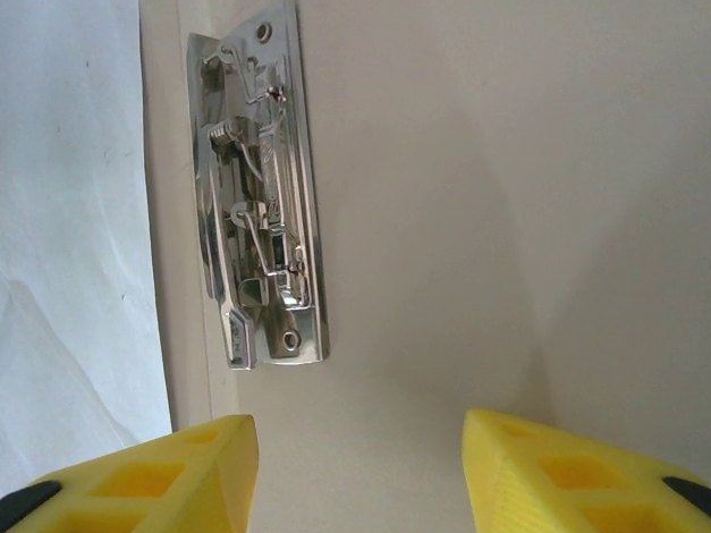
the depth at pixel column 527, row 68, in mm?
Its depth is about 91 mm.
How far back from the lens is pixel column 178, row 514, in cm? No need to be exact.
It's 6 cm away.
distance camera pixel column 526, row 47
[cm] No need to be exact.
Somewhere near 9 cm.
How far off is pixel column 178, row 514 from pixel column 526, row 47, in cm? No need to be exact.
About 10 cm.
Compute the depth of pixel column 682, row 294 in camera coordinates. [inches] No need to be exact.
I'd estimate 3 in.
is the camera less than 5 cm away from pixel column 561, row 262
No
